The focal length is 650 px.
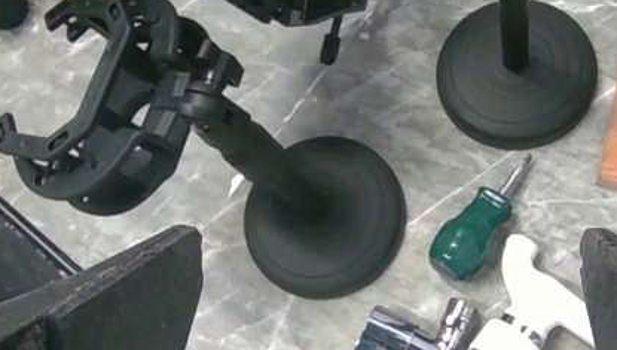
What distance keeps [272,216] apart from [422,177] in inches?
4.08

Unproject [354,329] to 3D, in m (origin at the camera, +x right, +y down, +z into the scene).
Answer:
(0.030, 0.098, 0.414)

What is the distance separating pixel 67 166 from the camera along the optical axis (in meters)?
0.29

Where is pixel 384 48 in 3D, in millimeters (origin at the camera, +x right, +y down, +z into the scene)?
(56, -93, 471)

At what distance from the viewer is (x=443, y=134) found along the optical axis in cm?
43.5

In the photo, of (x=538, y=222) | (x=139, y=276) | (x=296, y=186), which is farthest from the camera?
(x=538, y=222)

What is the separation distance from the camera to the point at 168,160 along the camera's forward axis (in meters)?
0.29

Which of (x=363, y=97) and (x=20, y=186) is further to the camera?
(x=20, y=186)

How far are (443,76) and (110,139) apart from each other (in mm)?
237

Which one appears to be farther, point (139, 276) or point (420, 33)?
point (420, 33)

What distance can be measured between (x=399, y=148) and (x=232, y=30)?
0.17 metres

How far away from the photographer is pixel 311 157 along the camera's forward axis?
44.7 cm

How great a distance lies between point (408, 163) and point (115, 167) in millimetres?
213

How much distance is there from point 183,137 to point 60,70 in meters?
0.30

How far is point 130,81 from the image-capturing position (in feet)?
0.96

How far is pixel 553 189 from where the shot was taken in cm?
40.0

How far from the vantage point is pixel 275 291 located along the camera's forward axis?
43.9 cm

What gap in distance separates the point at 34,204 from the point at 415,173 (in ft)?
0.95

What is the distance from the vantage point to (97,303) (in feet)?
0.36

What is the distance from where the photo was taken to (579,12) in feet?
1.42

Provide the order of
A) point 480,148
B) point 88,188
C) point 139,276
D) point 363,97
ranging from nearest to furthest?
point 139,276 → point 88,188 → point 480,148 → point 363,97

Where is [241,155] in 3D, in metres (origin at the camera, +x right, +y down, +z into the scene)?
(-0.030, -0.009, 0.310)

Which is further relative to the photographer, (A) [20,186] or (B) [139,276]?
(A) [20,186]
